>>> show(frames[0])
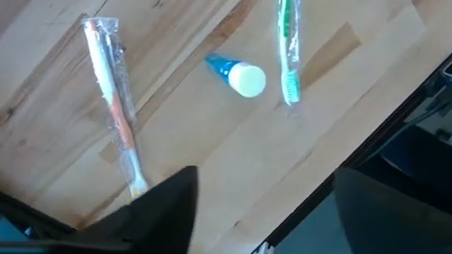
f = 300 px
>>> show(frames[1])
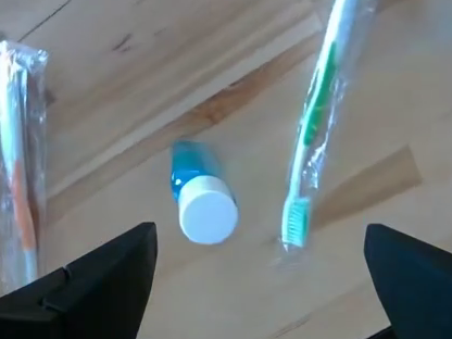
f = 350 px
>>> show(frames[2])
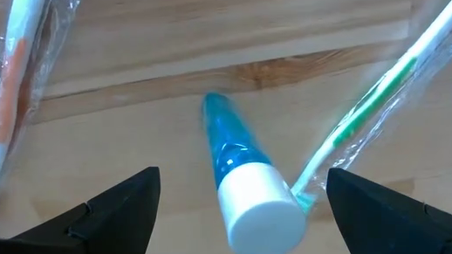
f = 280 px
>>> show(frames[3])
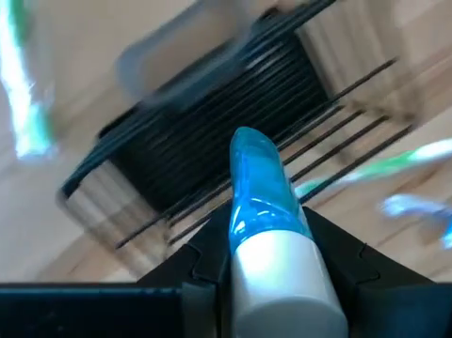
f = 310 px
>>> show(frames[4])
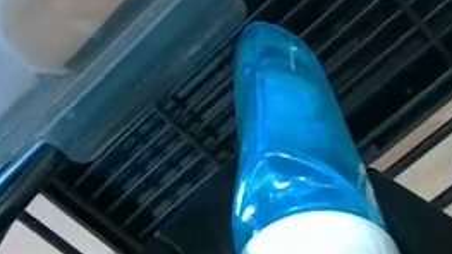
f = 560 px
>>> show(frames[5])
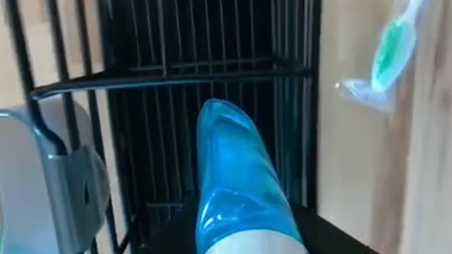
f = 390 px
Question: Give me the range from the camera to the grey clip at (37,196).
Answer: 109mm

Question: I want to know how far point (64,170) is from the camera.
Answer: 107mm

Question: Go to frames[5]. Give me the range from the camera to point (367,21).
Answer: 186mm

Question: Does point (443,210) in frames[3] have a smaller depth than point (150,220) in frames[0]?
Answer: No

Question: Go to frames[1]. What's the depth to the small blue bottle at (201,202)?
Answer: 132mm

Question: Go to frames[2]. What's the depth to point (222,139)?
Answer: 105mm

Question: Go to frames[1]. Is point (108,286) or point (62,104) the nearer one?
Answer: Point (108,286)

